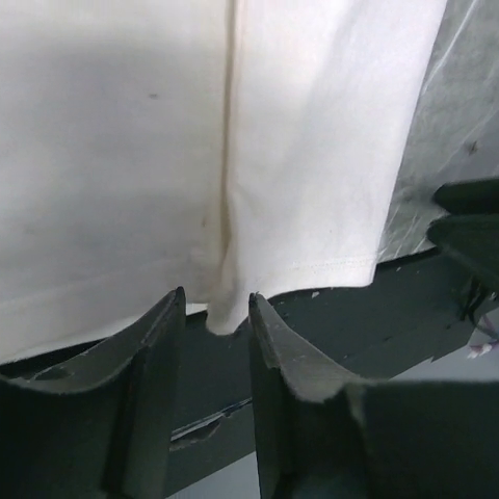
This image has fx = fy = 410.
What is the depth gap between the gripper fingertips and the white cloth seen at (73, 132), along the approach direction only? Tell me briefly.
About 2.9 centimeters.
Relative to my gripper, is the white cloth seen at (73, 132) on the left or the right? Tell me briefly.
Left, no doubt.
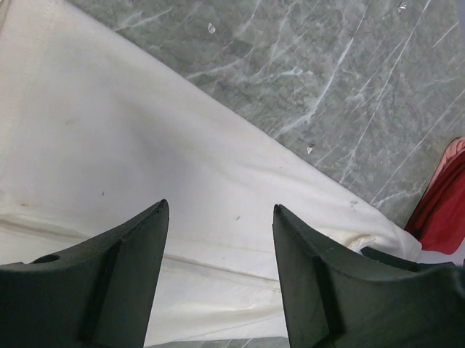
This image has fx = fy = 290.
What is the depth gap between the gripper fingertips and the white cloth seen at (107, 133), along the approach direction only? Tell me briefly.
About 7.2 centimeters.
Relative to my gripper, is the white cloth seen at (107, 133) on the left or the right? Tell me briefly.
Left, no doubt.
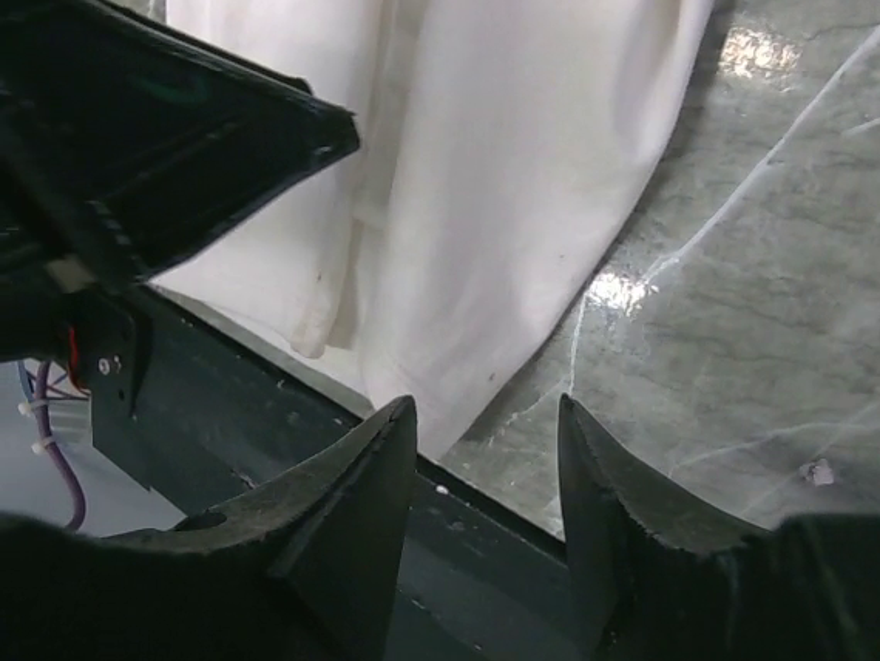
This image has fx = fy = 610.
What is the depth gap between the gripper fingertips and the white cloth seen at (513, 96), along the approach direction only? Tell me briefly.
About 9.4 centimeters.
